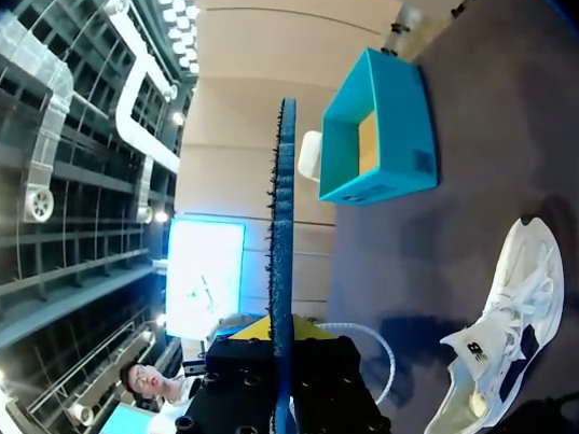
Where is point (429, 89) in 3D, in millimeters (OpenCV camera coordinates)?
(303, -282, 367)

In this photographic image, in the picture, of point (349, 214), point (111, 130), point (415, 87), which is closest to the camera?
point (415, 87)

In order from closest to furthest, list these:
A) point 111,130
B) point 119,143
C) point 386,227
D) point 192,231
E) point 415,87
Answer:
point 415,87 → point 386,227 → point 192,231 → point 111,130 → point 119,143

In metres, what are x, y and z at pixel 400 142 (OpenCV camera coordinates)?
(0.196, -0.134, 0.353)

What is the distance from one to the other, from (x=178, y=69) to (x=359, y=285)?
6.565 m

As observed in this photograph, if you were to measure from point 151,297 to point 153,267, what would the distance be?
3.753ft

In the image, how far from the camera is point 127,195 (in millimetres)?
4937

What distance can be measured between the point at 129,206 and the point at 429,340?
6.499 meters

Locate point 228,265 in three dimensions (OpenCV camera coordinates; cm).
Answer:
(-49.7, 38.9, 176.1)

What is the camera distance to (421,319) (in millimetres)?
360

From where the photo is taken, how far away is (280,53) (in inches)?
68.27

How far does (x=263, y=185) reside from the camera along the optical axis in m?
2.003

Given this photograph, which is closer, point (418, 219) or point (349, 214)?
point (418, 219)

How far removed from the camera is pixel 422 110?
0.371 metres

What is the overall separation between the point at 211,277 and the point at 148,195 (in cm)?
466.2

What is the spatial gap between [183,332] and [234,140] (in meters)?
1.779

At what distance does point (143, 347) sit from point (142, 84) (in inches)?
284.29

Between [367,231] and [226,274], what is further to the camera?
[226,274]

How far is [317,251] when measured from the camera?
2.067 m

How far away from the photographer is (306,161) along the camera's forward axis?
1878 mm

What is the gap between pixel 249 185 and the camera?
1985 millimetres

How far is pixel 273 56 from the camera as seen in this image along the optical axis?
176.3 cm

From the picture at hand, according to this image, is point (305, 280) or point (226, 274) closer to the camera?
point (226, 274)
